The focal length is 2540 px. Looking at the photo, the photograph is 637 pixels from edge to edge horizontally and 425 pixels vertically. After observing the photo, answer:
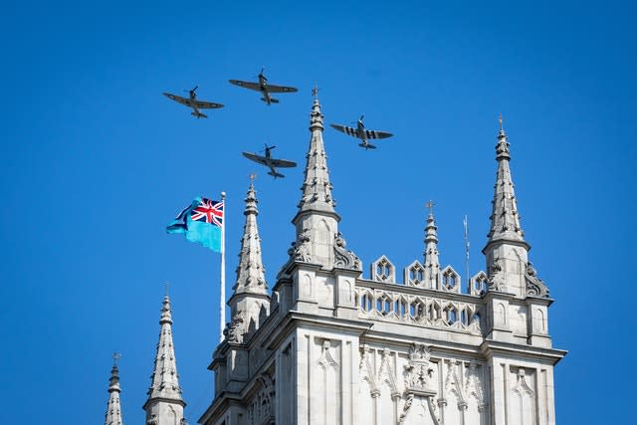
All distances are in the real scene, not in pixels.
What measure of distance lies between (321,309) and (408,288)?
3456mm

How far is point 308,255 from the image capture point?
7800cm

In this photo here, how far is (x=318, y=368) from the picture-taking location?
76.2 m

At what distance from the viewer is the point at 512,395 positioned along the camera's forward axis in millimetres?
78312

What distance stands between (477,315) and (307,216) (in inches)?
246

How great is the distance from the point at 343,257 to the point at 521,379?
6689mm

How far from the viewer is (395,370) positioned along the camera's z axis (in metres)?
77.8

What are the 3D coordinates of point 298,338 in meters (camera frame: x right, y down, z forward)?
(-0.61, 3.80, 76.38)

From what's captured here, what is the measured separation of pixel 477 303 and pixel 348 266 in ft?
15.0

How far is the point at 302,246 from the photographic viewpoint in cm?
7819

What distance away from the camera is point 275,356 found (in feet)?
256

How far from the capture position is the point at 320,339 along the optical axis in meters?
76.8

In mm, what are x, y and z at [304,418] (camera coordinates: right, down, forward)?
(-427, 6098, 75125)

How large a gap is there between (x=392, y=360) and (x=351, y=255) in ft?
11.5

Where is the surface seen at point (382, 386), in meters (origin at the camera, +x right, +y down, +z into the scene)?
(1.96, 5.31, 77.38)

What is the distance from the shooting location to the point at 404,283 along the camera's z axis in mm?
79812

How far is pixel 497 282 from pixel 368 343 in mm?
4874

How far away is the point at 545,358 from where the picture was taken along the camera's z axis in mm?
79000
